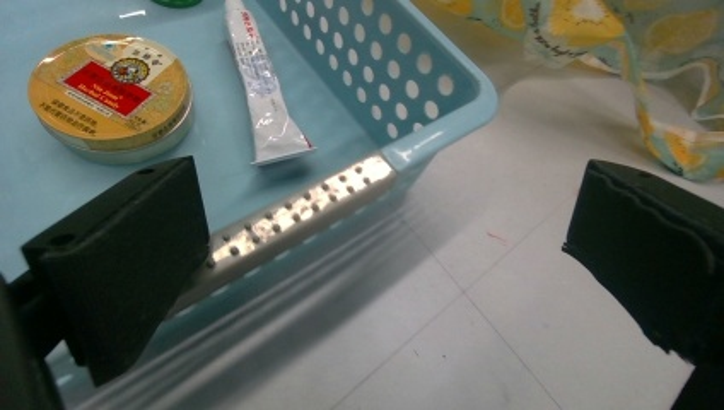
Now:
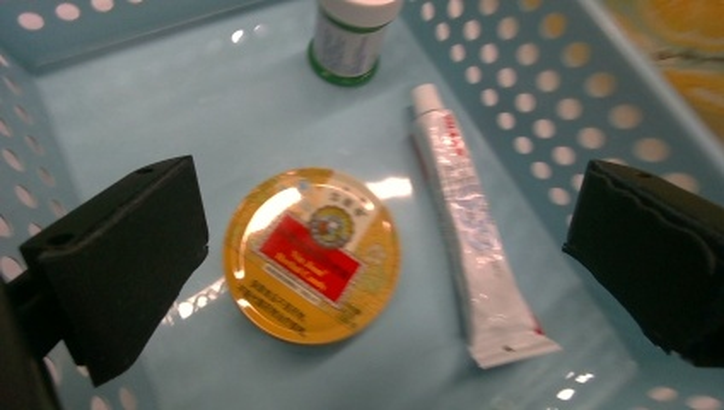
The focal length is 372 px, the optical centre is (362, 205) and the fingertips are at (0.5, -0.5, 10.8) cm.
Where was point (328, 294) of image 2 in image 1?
[120, 111]
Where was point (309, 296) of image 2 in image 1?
[104, 111]
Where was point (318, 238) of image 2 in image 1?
[118, 77]
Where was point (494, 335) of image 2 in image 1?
[272, 153]
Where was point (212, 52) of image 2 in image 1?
out of view
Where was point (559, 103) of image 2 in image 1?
out of view
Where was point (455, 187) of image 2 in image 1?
[245, 55]
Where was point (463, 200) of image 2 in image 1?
[251, 63]
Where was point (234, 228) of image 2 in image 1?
[42, 67]
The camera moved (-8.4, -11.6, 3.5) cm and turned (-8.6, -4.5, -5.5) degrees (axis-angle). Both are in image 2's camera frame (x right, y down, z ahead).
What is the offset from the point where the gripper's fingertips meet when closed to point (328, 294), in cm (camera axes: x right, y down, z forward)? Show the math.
Same point in image 1: (120, 111)
Lens distortion: small
With the camera's turn undone = (120, 111) rotated by (8.6, 4.5, 5.5) degrees = (161, 33)
Disparity in y = 33 - 294 = -261 px
Pixels from centre = 33 - 205 = -172 px
Depth = (focal length * move down - pixels from centre * move ahead) / disparity = (372 * (-11.6) - (-172) * 3.5) / (-261) = (-4315.2 - (-602)) / (-261) = -3713.2 / (-261) = 14.2 cm
Right of the camera = (x - centre x) * depth / focal length = (328 - 362) * 14.2 / 372 = -1.3 cm
Down from the camera = (y - centre y) * depth / focal length = (294 - 205) * 14.2 / 372 = 3.4 cm
Offset = (right, down, depth) - fingertips = (-1.3, 3.4, 14.2) - (0.5, -0.5, 10.8) = (-1.8, 3.9, 3.4) cm
If I closed now, would that point be between the fingertips? no
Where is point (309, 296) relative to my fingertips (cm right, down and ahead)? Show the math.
Same point in image 1: (104, 111)
Lens distortion: small
With the camera's turn undone = (104, 111) rotated by (8.6, 4.5, 5.5) degrees = (145, 32)
Disparity in y = 32 - 296 = -264 px
Pixels from centre = 32 - 205 = -173 px
Depth = (focal length * move down - pixels from centre * move ahead) / disparity = (372 * (-11.6) - (-173) * 3.5) / (-264) = (-4315.2 - (-605.5)) / (-264) = -3709.7 / (-264) = 14.1 cm
Right of the camera = (x - centre x) * depth / focal length = (309 - 362) * 14.1 / 372 = -2.0 cm
Down from the camera = (y - centre y) * depth / focal length = (296 - 205) * 14.1 / 372 = 3.4 cm
Offset = (right, down, depth) - fingertips = (-2.0, 3.4, 14.1) - (0.5, -0.5, 10.8) = (-2.5, 3.9, 3.3) cm
If I closed now, would that point be between the fingertips? no
